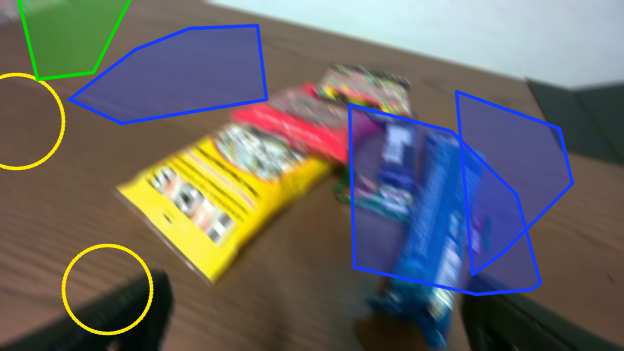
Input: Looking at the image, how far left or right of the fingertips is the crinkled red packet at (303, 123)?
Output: About 0.9 cm left.
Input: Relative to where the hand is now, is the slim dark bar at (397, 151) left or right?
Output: The slim dark bar at (397, 151)? right.
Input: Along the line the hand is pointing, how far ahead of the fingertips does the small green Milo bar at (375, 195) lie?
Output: Roughly 17.7 cm ahead of the tips.
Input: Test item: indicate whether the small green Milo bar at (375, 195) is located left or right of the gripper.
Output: I'd say right.
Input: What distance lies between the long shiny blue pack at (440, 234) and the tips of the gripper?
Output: About 15.5 cm from the long shiny blue pack at (440, 234).
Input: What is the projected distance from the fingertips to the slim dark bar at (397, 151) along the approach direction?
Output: About 23.6 cm along the axis.
